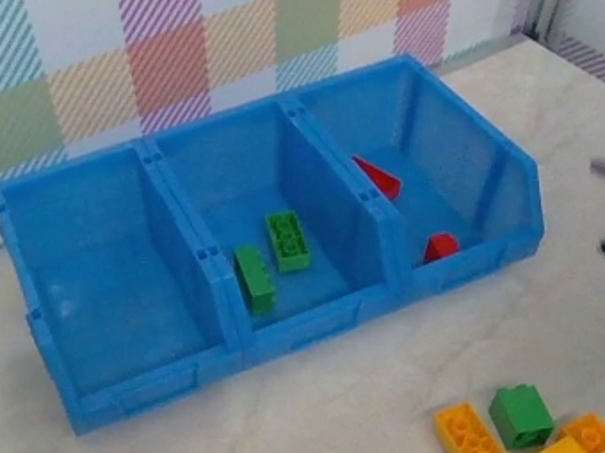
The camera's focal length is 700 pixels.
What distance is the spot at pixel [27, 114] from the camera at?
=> 0.675 meters
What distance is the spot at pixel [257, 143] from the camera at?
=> 0.738 meters
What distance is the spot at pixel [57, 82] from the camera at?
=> 0.675 meters
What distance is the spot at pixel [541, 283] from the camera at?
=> 0.712 meters
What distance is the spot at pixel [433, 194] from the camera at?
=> 0.790 meters
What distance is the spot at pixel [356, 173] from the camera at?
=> 0.648 meters
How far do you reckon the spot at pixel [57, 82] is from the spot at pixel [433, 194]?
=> 0.411 meters
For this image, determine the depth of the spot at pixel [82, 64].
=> 0.682 meters
